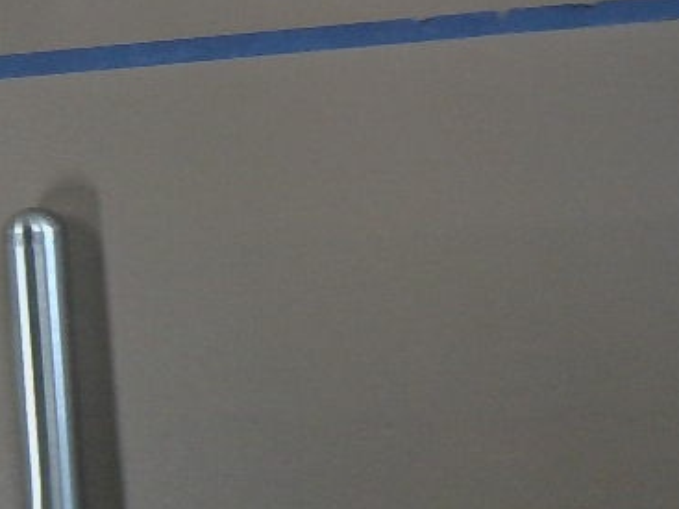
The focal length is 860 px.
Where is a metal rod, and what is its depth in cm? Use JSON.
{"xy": [32, 235], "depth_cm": 34.6}
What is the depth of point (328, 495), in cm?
35.1
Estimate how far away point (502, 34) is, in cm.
33.6
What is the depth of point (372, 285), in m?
0.346
